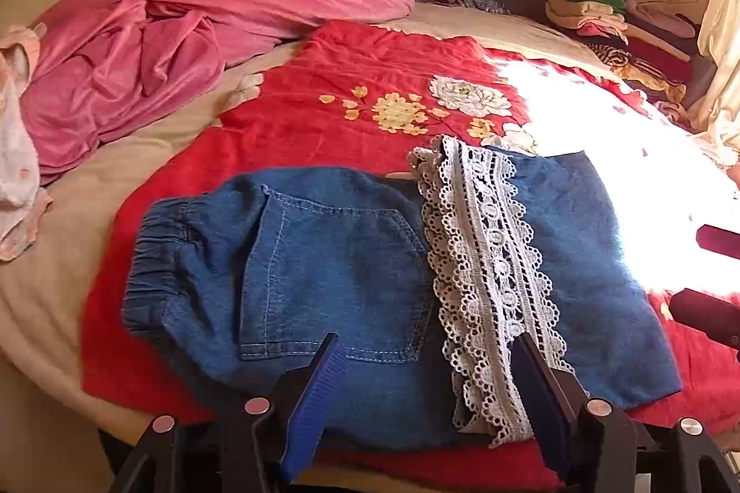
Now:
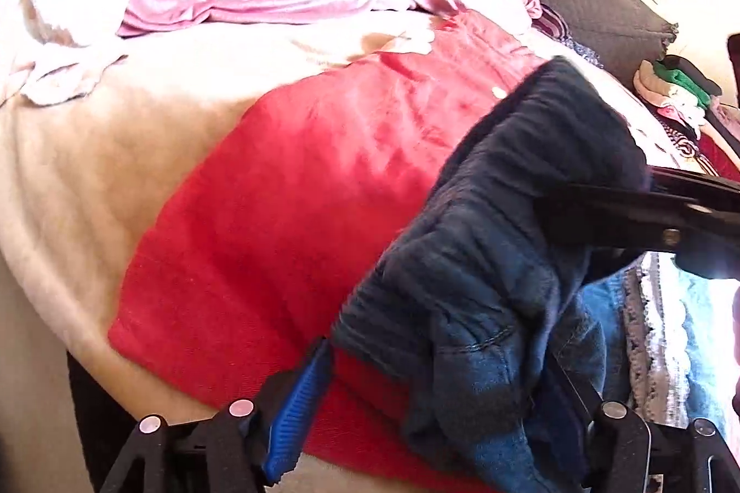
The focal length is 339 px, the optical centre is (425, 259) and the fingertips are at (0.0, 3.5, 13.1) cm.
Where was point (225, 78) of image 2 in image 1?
[109, 195]
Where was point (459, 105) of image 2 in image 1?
[284, 130]
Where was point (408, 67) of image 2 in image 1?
[239, 117]
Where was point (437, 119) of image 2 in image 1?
[261, 153]
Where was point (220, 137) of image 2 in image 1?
[108, 242]
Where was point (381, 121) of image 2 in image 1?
[206, 182]
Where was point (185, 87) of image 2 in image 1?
[85, 214]
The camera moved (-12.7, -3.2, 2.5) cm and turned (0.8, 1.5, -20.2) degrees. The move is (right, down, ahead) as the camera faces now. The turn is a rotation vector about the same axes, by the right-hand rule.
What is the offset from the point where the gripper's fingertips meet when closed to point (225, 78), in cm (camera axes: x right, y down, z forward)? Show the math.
Match in image 1: (109, 195)
Lens distortion: too large to triangulate
Depth by eye ≈ 18.8 cm
Right of the camera ≈ -14.5 cm
Down from the camera ≈ -13.1 cm
Offset = (right, down, depth) − fingertips = (-14.5, -13.1, 18.8) − (0.0, 3.5, 13.1) = (-14.5, -16.6, 5.7) cm
Would closing now pinch that exact spot? no
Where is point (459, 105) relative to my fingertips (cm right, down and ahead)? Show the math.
Match in image 1: (284, 130)
Lens distortion: too large to triangulate
Depth by eye ≈ 27.5 cm
Right of the camera ≈ 3.0 cm
Down from the camera ≈ -13.5 cm
Offset = (right, down, depth) − fingertips = (3.0, -13.5, 27.5) − (0.0, 3.5, 13.1) = (3.0, -17.0, 14.4) cm
Would closing now pinch that exact spot? no
